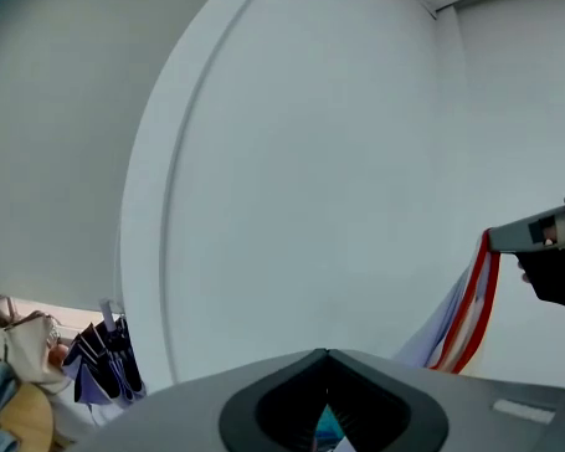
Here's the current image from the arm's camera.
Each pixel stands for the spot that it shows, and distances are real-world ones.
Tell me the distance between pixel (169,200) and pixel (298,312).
Straight line: 46.4 cm.
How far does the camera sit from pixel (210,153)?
Depth: 43.9 cm.
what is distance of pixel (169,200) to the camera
Depth: 42.0 cm.
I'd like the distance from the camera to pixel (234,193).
I'd say 46.4 cm.
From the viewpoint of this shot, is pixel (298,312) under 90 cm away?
yes
